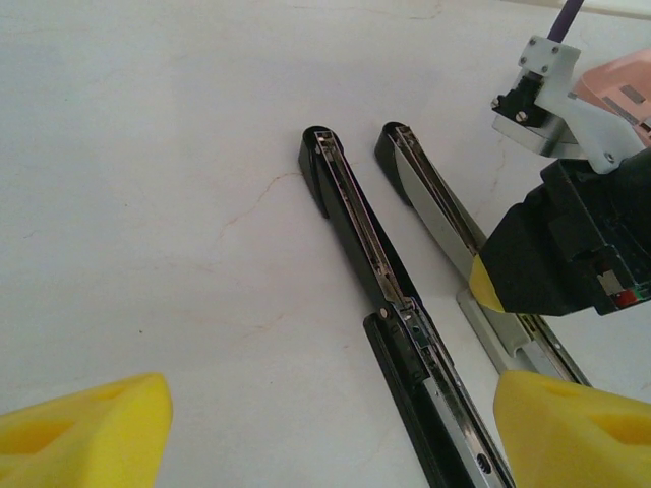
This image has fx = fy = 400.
### camera-to-pixel x=155, y=59 minus camera-to-pixel x=183, y=432? Report lengths in inches.
5.0 inches

### Taking 26 inches as the threshold, is pixel x=277, y=121 beyond it from the camera? (yes/no)
no

### What distance is pixel x=6, y=132 from the camera at? Report lengths in inches.
10.0 inches

### From the camera's viewpoint, is pixel x=242, y=169 closer in than pixel x=624, y=107? (yes/no)
yes

### How far is it from pixel x=277, y=121 over to pixel x=183, y=432? Report lengths in inches.
8.9 inches

### Report the depth value at pixel x=194, y=216. Report lengths in inches.
10.1 inches

